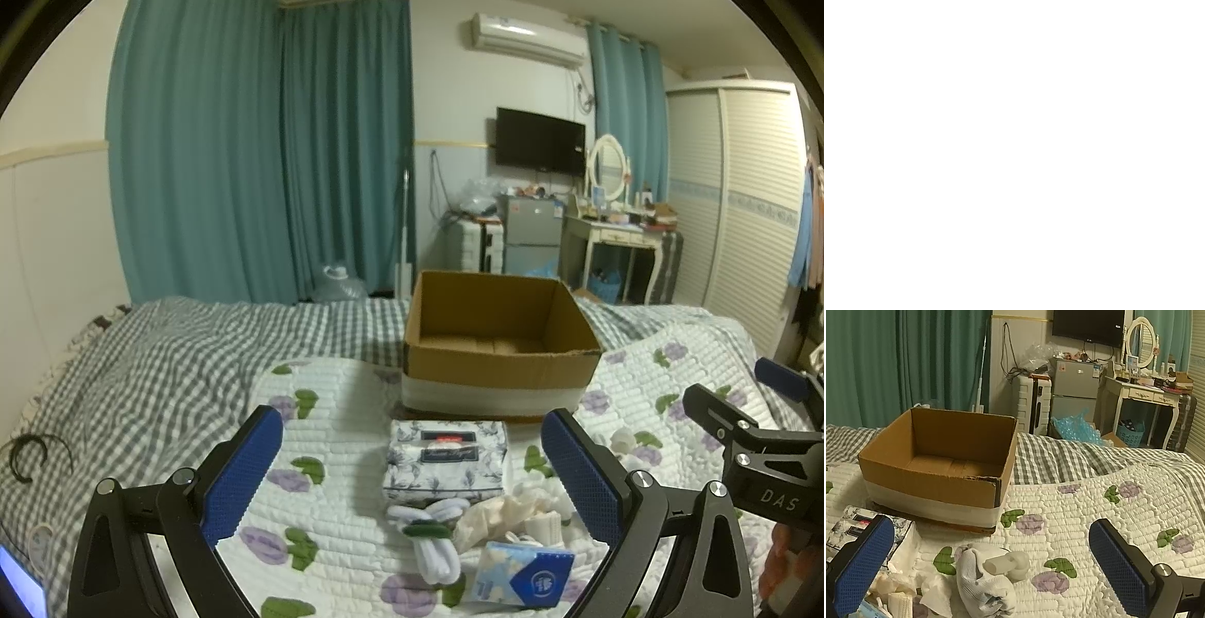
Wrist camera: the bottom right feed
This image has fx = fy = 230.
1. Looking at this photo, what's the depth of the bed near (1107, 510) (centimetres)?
37.0
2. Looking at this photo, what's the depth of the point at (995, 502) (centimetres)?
29.5
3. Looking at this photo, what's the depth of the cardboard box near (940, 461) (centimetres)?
46.1
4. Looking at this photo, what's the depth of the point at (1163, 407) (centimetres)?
203.4
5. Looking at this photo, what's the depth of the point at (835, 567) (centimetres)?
5.7
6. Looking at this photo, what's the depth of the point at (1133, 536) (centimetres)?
31.2
